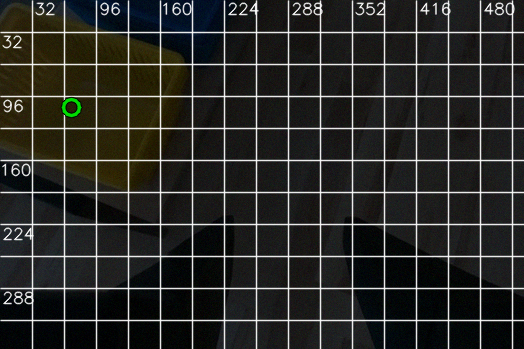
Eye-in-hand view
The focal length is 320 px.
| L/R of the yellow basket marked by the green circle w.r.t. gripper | left |
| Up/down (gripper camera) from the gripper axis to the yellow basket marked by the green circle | up |
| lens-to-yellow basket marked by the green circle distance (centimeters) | 31.0 |
